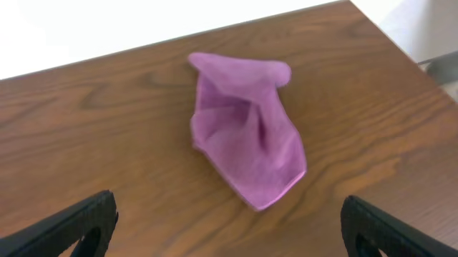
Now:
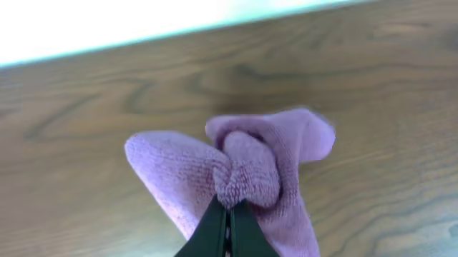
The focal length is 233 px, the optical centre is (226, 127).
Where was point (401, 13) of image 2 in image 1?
[307, 19]
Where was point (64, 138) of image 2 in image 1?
[14, 139]
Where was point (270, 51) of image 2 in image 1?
[209, 51]
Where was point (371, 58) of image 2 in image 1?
[292, 48]
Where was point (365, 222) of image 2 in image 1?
[318, 172]
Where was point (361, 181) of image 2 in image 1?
[306, 138]
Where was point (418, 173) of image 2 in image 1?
[352, 124]
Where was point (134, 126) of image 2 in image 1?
[89, 120]
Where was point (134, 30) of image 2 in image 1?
[91, 46]
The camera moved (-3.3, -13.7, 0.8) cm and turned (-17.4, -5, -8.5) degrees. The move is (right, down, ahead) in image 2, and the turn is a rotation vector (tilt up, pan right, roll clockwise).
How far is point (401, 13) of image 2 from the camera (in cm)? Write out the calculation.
Match in image 1: (307, 19)
Lens distortion: small
Corrected for the turn = (307, 19) rotated by (17.4, 5, 8.5) degrees = (377, -72)
Shift in y = -72 - 13 = -85 px
Pixels from centre = -72 - 127 = -199 px
Depth = (focal length * move down - pixels from centre * move ahead) / shift = (233 * (-13.7) - (-199) * 0.8) / (-85) = (-3192.1 - (-159.2)) / (-85) = -3032.9 / (-85) = 35.7 cm
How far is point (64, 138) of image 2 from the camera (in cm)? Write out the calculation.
Match in image 1: (14, 139)
Lens distortion: small
Corrected for the turn = (14, 139) rotated by (17.4, 5, 8.5) degrees = (45, 39)
Shift in y = 39 - 138 = -99 px
Pixels from centre = 39 - 127 = -88 px
Depth = (focal length * move down - pixels from centre * move ahead) / shift = (233 * (-13.7) - (-88) * 0.8) / (-99) = (-3192.1 - (-70.4)) / (-99) = -3121.7 / (-99) = 31.5 cm
